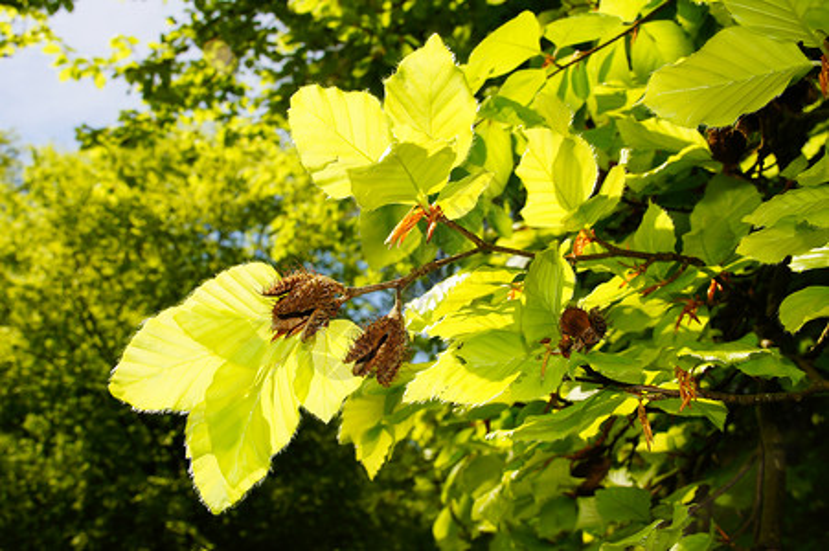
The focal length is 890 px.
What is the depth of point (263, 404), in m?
0.261
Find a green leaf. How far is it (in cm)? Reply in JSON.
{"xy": [239, 430], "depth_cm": 25.5}
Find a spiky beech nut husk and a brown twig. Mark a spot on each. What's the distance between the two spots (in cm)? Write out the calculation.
Spiky beech nut husk: pixel (304, 303), depth ~ 26.7 cm
Brown twig: pixel (408, 278), depth ~ 27.6 cm
Gap in the image plane ~ 3.2 cm
Depth gap = 27.6 - 26.7 = 0.9 cm
Distance = sqrt(gap in the image plane**2 + depth gap**2) = sqrt(3.2**2 + 0.9**2) = 3.3 cm
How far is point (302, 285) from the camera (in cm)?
26.9
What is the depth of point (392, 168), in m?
0.260
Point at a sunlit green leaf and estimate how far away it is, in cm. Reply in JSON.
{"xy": [725, 79], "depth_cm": 25.8}
